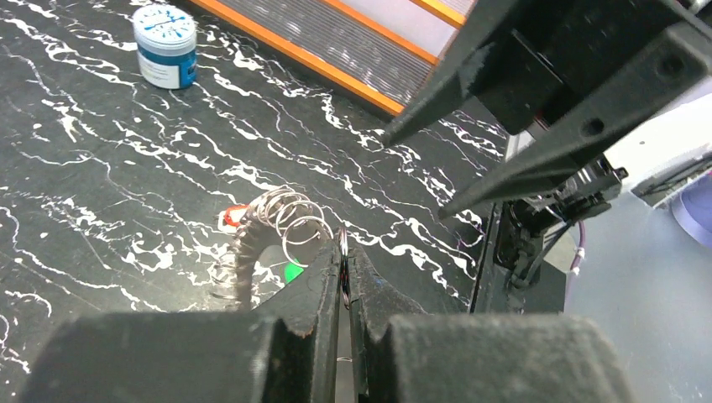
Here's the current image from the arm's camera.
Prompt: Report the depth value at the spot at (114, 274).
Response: 12.7 in

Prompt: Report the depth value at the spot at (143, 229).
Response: 13.8 in

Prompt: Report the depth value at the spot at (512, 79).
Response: 8.2 in

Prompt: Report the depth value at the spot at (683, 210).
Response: 27.0 in

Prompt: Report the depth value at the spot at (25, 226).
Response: 12.5 in

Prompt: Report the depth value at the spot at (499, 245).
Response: 19.4 in

